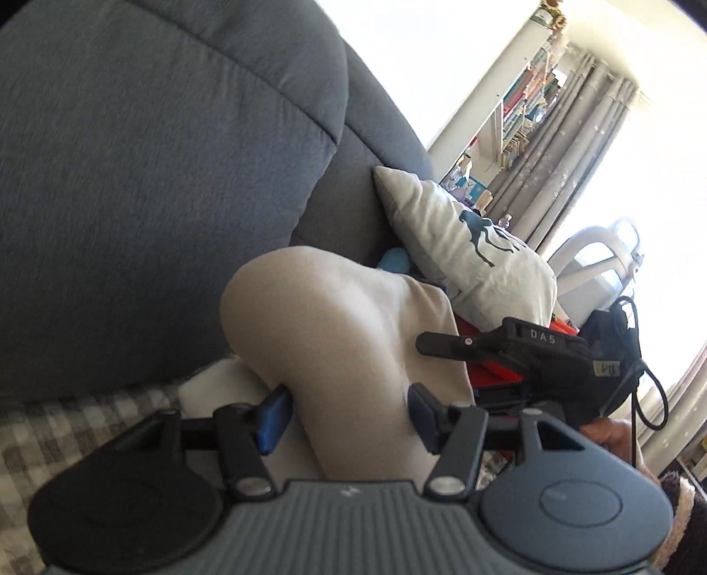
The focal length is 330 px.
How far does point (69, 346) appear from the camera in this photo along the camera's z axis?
0.595 ft

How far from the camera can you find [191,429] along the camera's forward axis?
0.09 meters

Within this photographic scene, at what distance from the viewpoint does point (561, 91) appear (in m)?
1.58

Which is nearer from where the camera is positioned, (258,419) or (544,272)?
(258,419)

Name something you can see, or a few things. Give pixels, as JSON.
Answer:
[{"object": "beige garment", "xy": [336, 336]}]

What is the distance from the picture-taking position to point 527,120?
1554 mm

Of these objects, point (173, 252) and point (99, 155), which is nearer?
point (99, 155)

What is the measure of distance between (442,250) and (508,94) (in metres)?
1.19

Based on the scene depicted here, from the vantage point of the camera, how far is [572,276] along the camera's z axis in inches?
34.99

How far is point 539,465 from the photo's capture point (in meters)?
0.06

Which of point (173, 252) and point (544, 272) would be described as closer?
point (173, 252)

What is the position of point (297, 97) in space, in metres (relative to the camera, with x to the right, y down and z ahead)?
(-0.048, -0.200, 0.261)

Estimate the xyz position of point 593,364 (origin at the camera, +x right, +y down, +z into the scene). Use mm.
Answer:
(195, 42, 207)

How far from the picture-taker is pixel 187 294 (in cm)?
25.1

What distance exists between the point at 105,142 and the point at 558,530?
254mm

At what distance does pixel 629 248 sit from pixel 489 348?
3.508 ft

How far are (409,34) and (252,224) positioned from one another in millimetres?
715

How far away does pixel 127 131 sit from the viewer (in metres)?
0.15
